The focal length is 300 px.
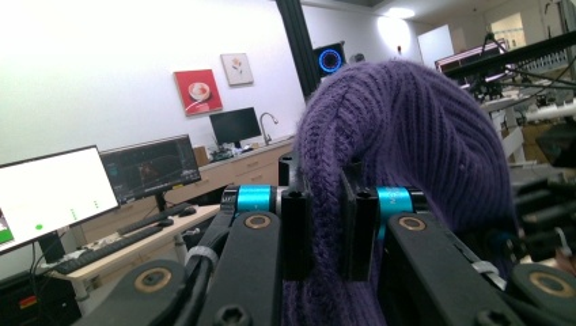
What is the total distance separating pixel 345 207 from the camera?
0.088m

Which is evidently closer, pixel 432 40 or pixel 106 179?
pixel 106 179

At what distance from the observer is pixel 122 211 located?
2.301 meters

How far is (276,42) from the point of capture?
422.3 centimetres

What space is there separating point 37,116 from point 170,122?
111.0 centimetres

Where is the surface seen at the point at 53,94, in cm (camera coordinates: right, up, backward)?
(-206.4, 60.1, -257.2)

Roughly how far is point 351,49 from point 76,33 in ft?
12.460

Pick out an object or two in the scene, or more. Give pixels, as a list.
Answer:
- knit (401, 136)

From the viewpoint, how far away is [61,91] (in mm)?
2609

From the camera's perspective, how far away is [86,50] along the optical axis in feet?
9.102

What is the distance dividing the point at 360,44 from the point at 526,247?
5.456 m

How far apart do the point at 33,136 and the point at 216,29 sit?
227.0 centimetres

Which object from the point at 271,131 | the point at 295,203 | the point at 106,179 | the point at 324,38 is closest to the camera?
the point at 295,203

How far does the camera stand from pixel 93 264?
48.27 inches

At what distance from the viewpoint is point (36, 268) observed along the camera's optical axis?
4.506ft

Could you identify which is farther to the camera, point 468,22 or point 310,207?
point 468,22

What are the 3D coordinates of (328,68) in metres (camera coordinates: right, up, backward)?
(0.173, 0.411, -1.285)

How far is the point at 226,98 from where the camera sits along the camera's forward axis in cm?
365.0
